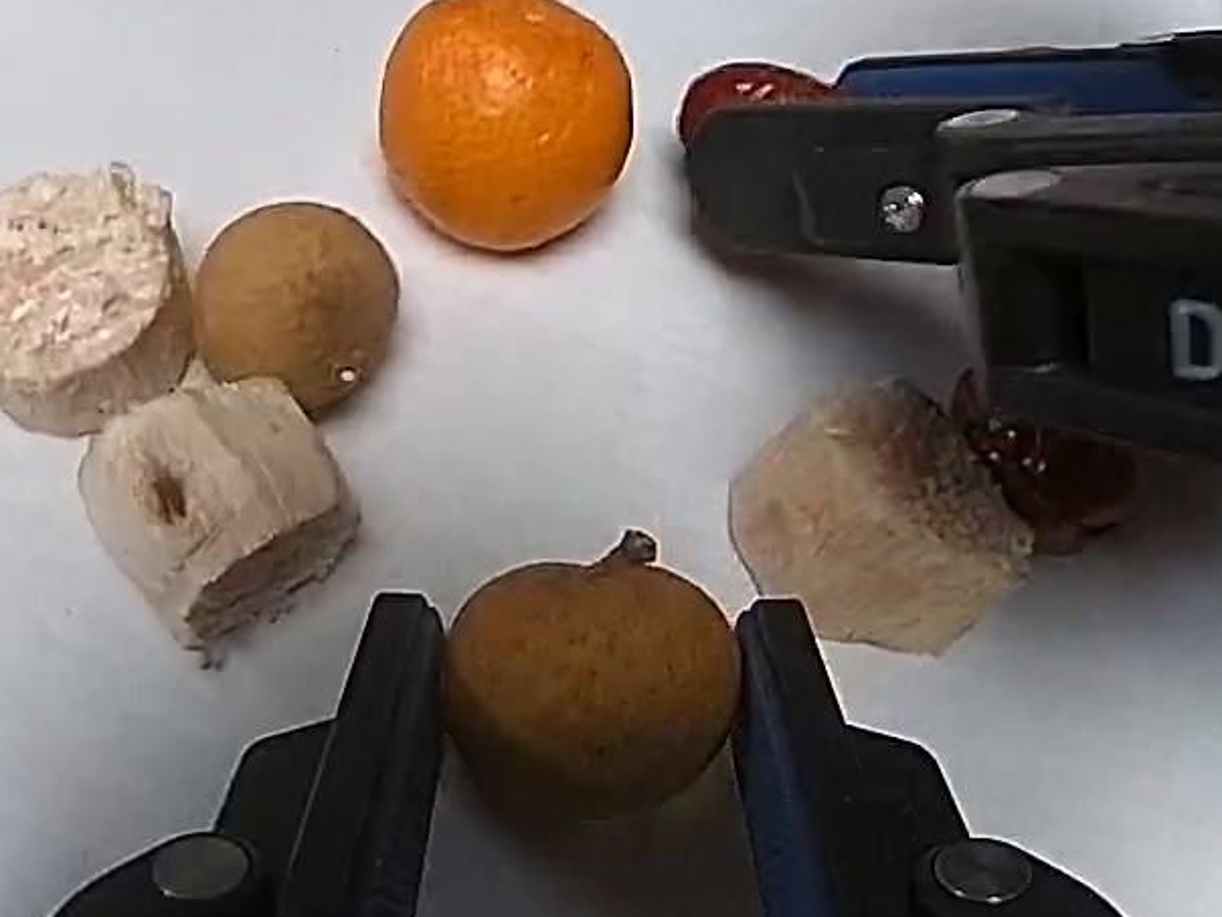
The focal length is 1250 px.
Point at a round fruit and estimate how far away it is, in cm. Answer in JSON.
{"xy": [591, 687], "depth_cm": 10.7}
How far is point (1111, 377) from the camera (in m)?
0.08
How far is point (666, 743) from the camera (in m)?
0.11
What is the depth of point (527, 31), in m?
0.15
